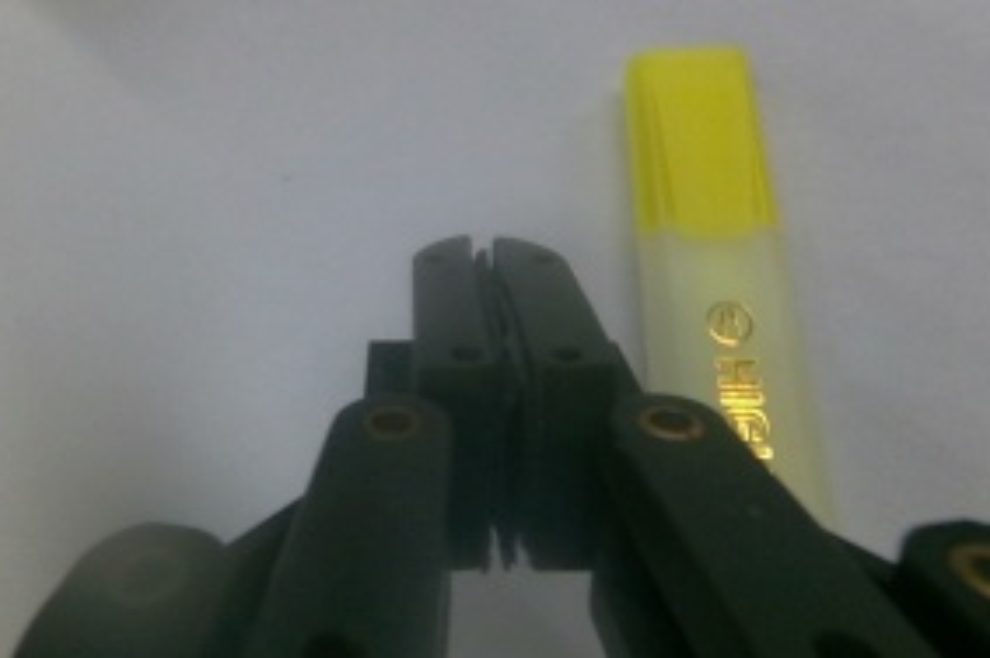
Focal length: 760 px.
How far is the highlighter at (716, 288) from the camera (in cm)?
12.6
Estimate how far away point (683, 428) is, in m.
0.070
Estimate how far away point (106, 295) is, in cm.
15.6
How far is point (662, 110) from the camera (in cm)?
14.3
